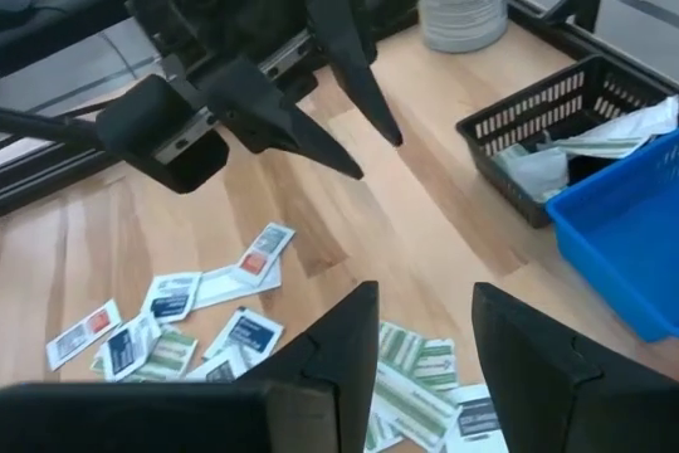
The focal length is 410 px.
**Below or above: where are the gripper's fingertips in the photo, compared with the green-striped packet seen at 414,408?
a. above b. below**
a

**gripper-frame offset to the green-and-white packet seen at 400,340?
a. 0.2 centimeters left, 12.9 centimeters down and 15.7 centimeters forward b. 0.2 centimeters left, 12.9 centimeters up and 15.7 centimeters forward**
a

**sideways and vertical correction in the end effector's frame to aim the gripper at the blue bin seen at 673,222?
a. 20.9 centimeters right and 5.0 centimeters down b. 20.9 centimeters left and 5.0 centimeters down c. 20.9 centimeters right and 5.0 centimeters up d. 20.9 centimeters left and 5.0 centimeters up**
a

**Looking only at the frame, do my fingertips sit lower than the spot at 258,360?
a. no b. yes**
a

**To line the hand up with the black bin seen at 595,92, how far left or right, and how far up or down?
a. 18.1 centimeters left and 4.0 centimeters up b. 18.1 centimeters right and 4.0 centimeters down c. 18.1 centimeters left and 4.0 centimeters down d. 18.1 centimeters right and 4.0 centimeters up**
d

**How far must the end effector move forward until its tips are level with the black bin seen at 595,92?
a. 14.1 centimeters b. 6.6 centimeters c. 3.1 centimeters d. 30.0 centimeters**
d

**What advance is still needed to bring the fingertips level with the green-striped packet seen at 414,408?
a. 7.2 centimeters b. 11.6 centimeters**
b

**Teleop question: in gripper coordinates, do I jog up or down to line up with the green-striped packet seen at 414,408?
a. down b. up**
a

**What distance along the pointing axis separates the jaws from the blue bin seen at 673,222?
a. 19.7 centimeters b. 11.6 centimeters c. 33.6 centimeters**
a

